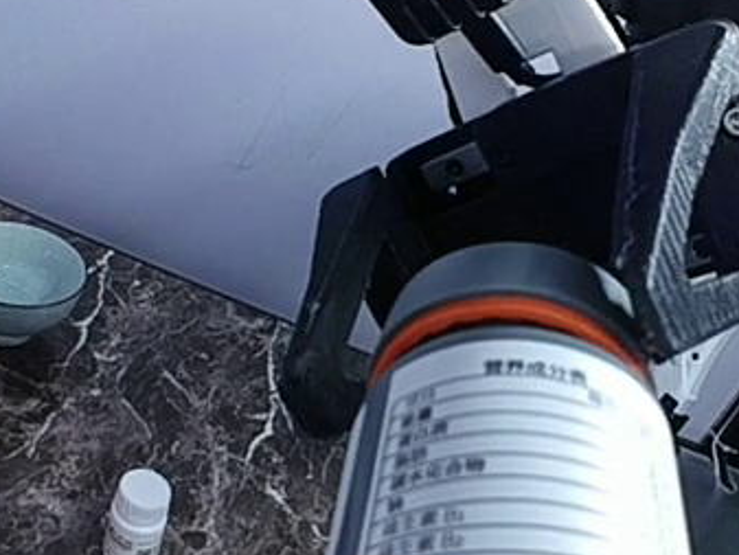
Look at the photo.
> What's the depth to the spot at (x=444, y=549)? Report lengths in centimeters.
Roughly 7.8cm.
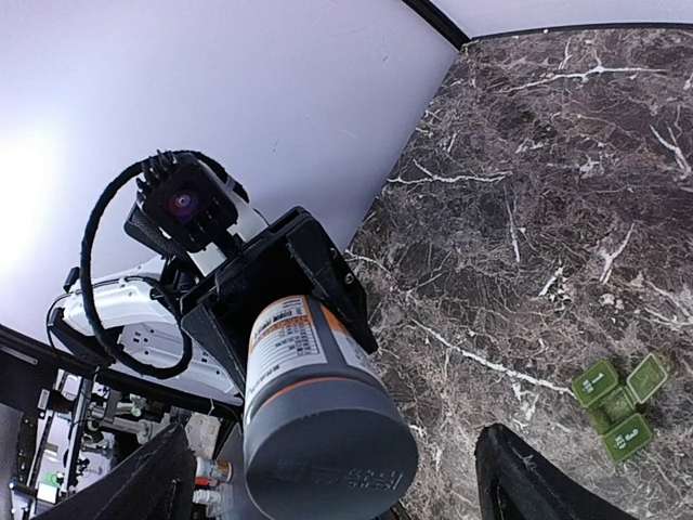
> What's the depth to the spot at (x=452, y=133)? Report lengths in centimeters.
Roughly 59.1cm.
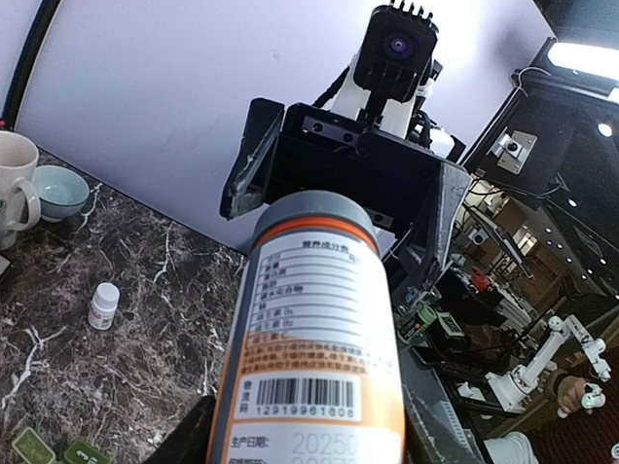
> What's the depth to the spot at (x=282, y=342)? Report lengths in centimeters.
Roughly 7.5cm.
